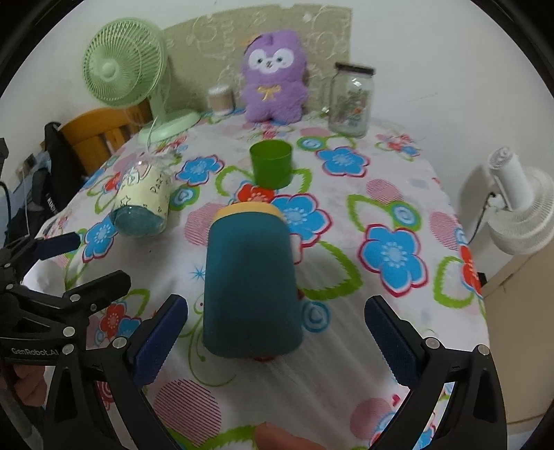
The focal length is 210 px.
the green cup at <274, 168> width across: 4.7 centimeters
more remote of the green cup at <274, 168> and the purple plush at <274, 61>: The purple plush
